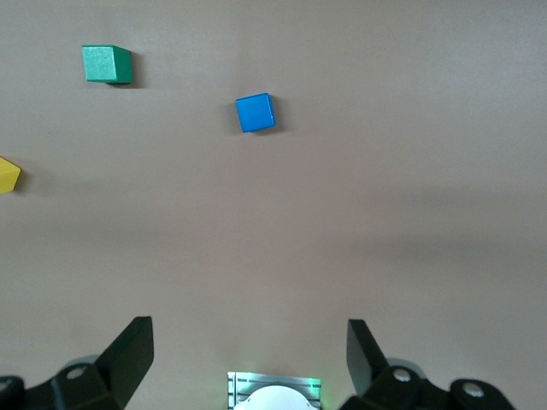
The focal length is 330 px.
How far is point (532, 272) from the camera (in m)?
0.586
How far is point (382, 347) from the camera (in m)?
0.651
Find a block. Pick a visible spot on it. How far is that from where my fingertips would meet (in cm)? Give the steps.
Where the fingertips would meet: at (253, 326), depth ~ 16.4 cm
Block: at (107, 63), depth ~ 48.0 cm
Ahead = object depth - fingertip depth = 48.0 - 16.4 = 31.6 cm
Right of the fingertips ~ -23.6 cm
Down from the fingertips ~ -26.9 cm
Distance = sqrt(ahead**2 + right**2 + down**2) = sqrt(31.6**2 + (-23.6)**2 + (-26.9)**2) = 47.7 cm
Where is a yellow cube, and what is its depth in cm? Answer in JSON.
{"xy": [10, 172], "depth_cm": 56.8}
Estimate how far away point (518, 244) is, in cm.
57.3
